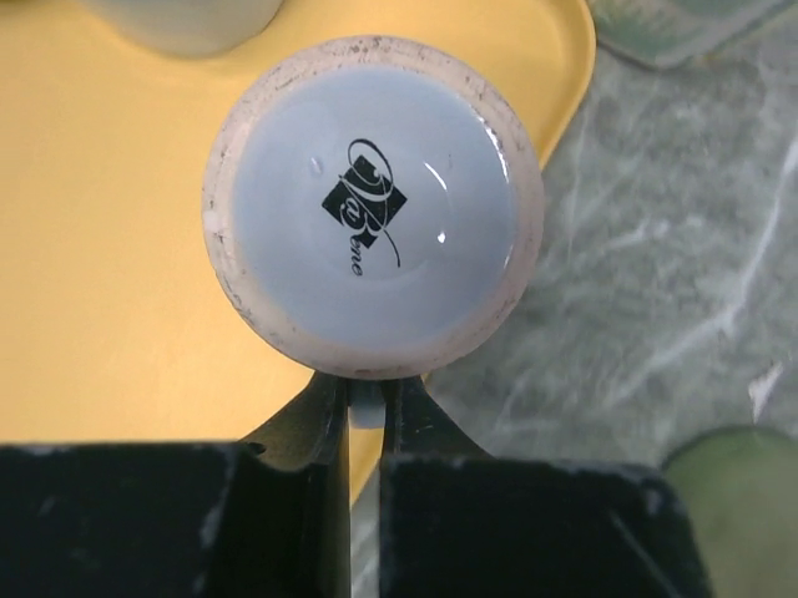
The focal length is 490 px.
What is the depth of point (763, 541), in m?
0.165
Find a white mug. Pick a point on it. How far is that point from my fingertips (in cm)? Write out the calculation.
Where the fingertips would meet: pixel (377, 360), depth ≈ 14.9 cm
White mug: pixel (372, 189), depth ≈ 9.2 cm
Forward = object depth - fingertip depth = 9.2 - 14.9 = -5.7 cm
Right of the fingertips ≈ 0.1 cm
Down from the fingertips ≈ -3.9 cm
Straight-line distance = √(forward² + right² + down²) = √((-5.7)² + 0.1² + (-3.9)²) = 6.9 cm
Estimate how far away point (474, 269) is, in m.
0.093
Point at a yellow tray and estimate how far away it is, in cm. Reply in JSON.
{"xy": [129, 348], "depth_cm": 20.2}
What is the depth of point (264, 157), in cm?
9.1
